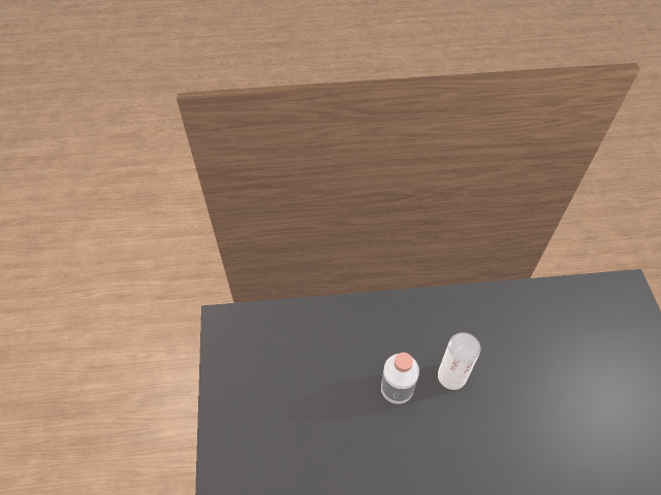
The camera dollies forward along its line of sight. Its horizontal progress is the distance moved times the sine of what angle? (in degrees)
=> 34
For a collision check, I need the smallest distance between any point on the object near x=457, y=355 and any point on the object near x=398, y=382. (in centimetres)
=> 5
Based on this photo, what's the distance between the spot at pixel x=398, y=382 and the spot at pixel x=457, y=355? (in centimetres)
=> 11
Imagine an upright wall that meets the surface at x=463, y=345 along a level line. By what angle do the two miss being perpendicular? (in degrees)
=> 0
